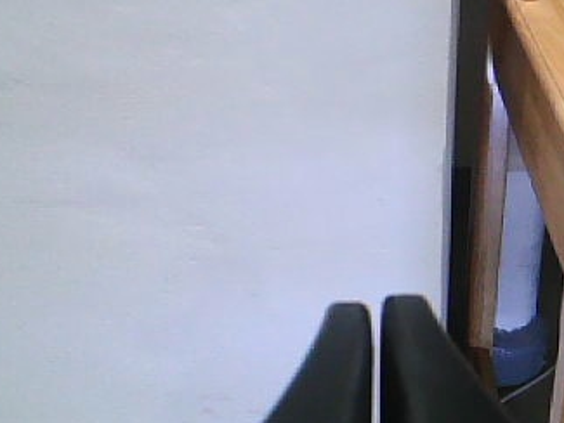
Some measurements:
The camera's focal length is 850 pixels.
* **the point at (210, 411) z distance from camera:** 1.062 metres
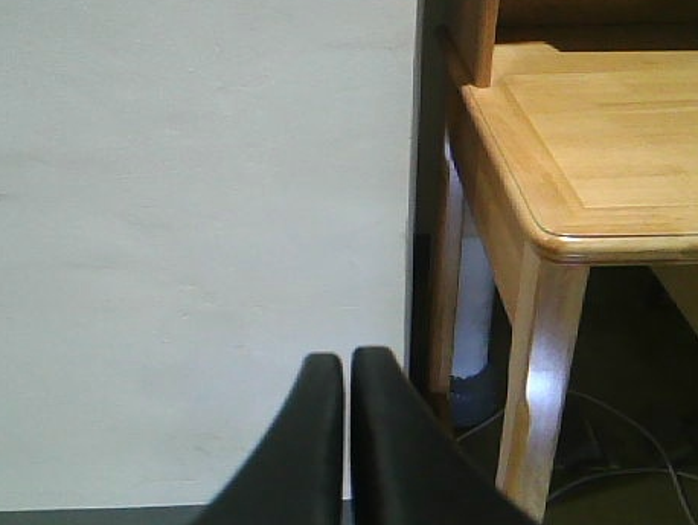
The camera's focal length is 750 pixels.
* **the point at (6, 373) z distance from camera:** 0.955 metres
